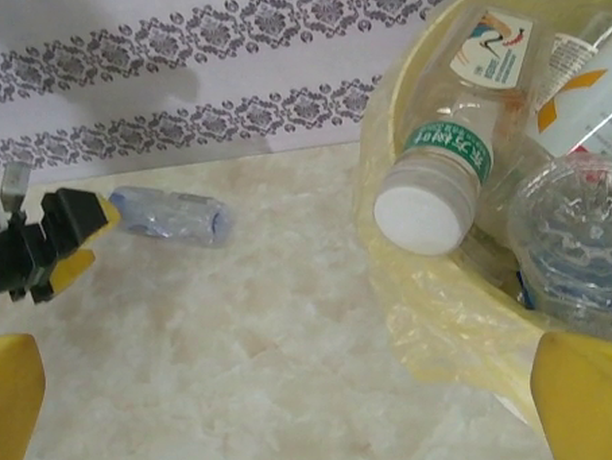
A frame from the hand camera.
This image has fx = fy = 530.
Prompt: Approach-axis distance from fingertips to the bottle at pixel (471, 99), please.
1: 16 centimeters 2: 11 centimeters 3: 24 centimeters 4: 34 centimeters
Response: 1

Prompt: how much do we shift the wrist sideways to center the fingers on the bin at pixel (456, 328)
1: right: 7 centimeters 2: left: 7 centimeters
Response: 1

Prompt: Please estimate how far the bin at pixel (456, 328) lies ahead of the gripper tips along its pointing axis.
1: 15 centimeters 2: 10 centimeters 3: 7 centimeters 4: 22 centimeters
Response: 2

Prompt: Is the bottle at pixel (471, 99) right of the gripper or left of it?
1: right 2: left
Response: 1

